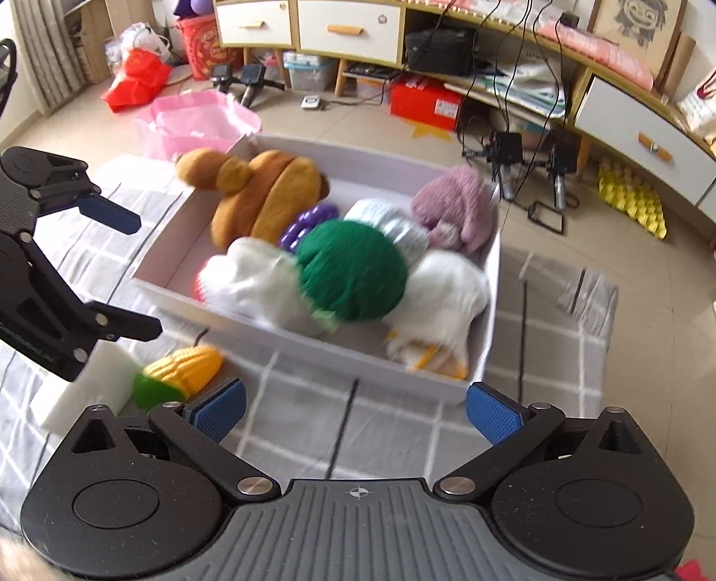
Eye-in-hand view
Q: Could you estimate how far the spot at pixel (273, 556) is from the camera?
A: That's 3.7 cm.
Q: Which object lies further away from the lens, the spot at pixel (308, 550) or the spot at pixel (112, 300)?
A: The spot at pixel (112, 300) is the more distant one.
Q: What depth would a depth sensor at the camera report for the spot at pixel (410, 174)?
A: Looks like 32.7 cm.
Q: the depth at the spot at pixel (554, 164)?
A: The spot at pixel (554, 164) sits about 80.4 cm away.
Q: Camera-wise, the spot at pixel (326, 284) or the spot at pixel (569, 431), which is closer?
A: It's the spot at pixel (569, 431).
